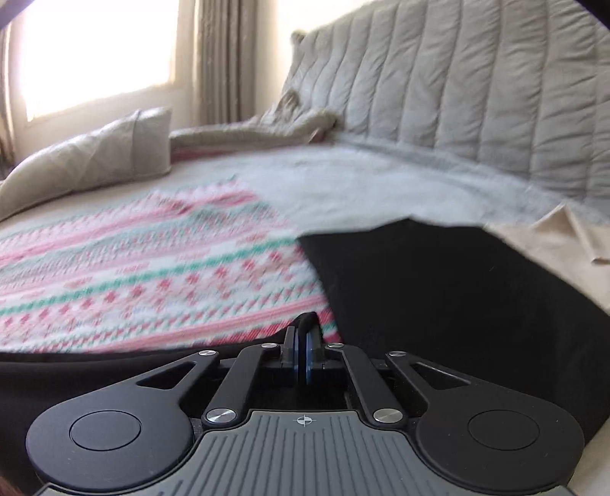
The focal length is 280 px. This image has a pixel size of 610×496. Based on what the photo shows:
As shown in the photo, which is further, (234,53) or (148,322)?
(234,53)

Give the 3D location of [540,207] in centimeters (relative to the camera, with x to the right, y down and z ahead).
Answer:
(43.0, -10.6, 38.5)

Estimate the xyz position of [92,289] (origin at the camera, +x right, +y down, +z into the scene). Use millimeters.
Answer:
(-218, 25, 224)

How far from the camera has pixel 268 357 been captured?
0.092 meters

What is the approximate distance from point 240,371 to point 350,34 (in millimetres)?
1222

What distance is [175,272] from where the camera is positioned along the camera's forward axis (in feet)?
0.839

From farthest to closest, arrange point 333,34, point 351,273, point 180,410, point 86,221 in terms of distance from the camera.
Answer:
1. point 333,34
2. point 86,221
3. point 351,273
4. point 180,410

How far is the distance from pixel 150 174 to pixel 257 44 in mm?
1915

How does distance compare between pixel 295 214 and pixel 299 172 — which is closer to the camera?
pixel 295 214

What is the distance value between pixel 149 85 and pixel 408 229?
7.891 feet

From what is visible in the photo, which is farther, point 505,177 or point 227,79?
point 227,79

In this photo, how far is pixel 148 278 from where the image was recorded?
0.808ft

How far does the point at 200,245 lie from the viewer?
0.305m

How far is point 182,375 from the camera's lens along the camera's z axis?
73mm

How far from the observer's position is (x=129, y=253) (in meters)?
0.287

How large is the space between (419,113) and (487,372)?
73.2 centimetres

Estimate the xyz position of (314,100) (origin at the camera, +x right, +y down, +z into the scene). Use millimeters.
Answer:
(26, -707, 1080)

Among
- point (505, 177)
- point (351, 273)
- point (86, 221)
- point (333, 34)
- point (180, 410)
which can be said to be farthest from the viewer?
point (333, 34)

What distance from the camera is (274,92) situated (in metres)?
1.749

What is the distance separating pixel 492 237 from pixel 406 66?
67.2 cm

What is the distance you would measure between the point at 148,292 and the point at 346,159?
636mm

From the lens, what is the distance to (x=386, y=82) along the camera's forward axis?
736mm

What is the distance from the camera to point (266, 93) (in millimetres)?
1876
